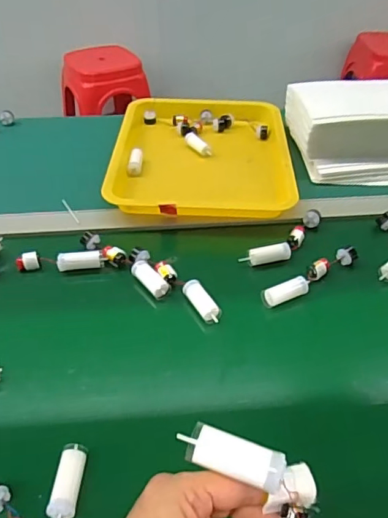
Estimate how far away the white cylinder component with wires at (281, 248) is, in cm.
62.7
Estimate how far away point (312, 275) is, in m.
0.568
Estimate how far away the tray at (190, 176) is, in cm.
76.6
